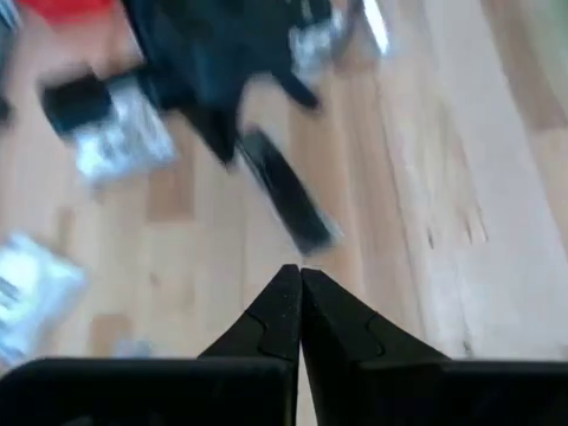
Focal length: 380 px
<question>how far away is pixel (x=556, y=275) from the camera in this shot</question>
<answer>About 25.9 cm</answer>
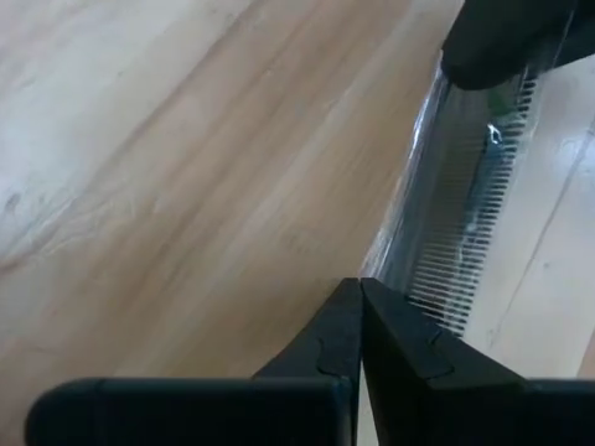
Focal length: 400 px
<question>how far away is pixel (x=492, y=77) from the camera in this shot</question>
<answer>About 10.9 cm</answer>
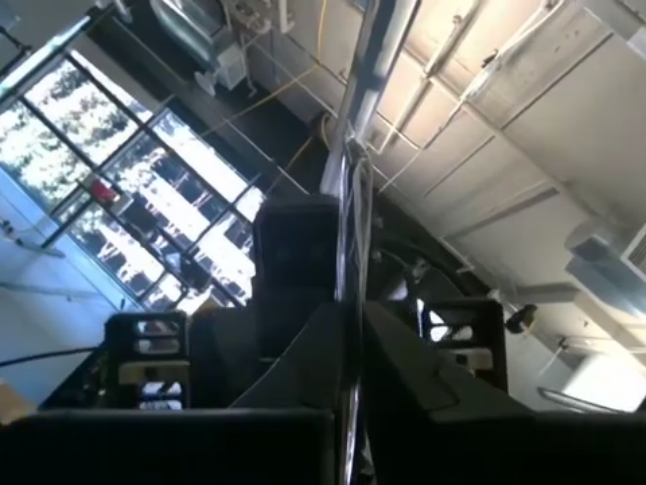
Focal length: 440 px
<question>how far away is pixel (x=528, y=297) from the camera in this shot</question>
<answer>About 433.8 cm</answer>
